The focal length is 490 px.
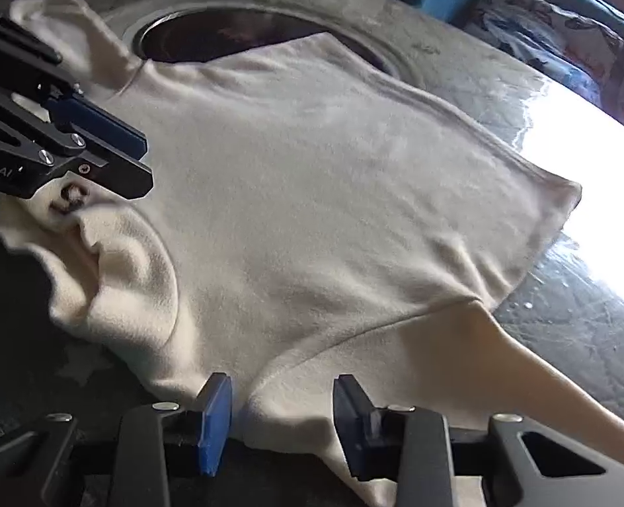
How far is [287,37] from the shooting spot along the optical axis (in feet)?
1.512

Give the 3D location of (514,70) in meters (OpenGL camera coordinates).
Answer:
(0.264, 0.237, -0.568)

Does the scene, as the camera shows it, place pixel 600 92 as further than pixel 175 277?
Yes

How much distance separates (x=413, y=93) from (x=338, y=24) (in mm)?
173

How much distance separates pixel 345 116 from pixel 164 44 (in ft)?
0.597

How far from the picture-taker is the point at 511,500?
64mm

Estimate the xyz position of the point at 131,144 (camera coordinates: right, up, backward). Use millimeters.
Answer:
(-82, 50, -210)

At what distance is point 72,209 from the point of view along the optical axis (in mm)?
213

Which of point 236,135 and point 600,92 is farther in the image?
point 600,92

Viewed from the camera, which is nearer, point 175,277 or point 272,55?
point 175,277

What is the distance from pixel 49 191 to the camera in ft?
0.702

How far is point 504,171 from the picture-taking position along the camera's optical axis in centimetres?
35.5

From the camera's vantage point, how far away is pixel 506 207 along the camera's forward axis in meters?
0.318

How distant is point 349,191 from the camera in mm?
287

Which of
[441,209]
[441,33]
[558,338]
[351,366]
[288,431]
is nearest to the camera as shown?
[288,431]

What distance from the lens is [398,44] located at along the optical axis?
51.4 centimetres

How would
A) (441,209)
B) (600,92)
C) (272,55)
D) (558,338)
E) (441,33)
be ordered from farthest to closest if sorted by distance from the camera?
1. (600,92)
2. (441,33)
3. (272,55)
4. (441,209)
5. (558,338)

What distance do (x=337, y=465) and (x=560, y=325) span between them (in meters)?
0.166

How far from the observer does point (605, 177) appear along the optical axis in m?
0.418

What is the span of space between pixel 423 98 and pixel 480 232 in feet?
0.547

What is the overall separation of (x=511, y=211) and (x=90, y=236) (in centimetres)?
26.1

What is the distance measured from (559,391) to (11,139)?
0.249 metres

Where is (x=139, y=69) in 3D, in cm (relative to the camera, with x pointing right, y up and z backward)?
(-12.0, 13.1, -31.4)
